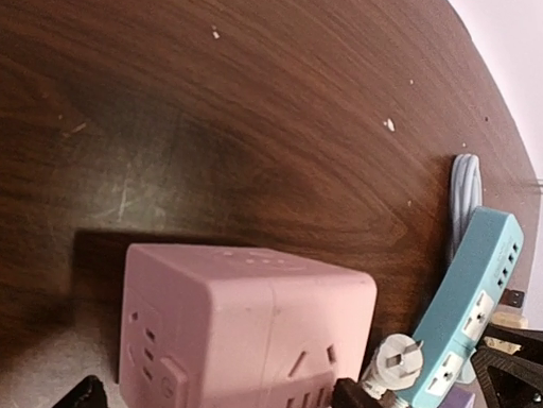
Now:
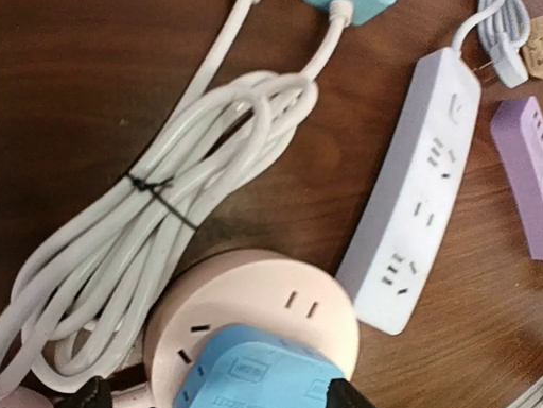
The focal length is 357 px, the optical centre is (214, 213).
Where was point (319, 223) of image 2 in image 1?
out of view
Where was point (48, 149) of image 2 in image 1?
out of view
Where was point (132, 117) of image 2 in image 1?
out of view
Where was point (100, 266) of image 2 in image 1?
out of view
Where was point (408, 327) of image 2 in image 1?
out of view
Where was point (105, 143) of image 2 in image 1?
out of view
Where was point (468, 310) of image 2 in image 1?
out of view
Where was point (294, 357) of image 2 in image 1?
out of view
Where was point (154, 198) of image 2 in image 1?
out of view
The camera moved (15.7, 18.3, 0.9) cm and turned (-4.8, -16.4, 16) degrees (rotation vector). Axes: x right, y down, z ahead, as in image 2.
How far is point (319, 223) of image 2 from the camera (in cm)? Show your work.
Same point in image 1: out of view, so can't triangulate
Depth by eye ≈ 18.1 cm
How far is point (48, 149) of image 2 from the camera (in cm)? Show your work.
Same point in image 1: out of view, so can't triangulate
Depth by eye ≈ 14.4 cm
